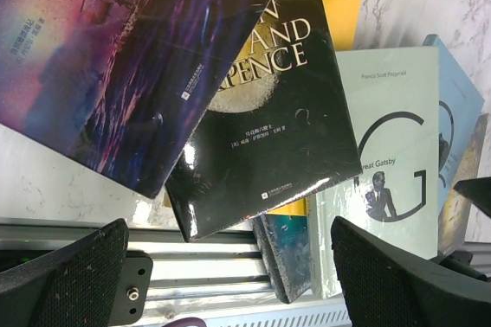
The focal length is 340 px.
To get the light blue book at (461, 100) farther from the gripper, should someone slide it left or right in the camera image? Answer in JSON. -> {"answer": "right"}
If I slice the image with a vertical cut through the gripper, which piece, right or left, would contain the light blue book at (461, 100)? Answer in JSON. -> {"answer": "right"}
